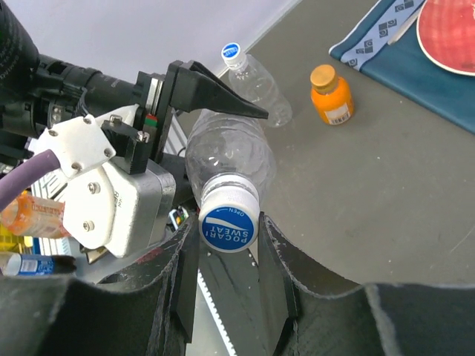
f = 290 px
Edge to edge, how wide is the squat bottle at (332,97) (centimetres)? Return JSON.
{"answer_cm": 6.2}
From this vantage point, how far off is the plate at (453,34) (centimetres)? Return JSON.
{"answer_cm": 47.2}
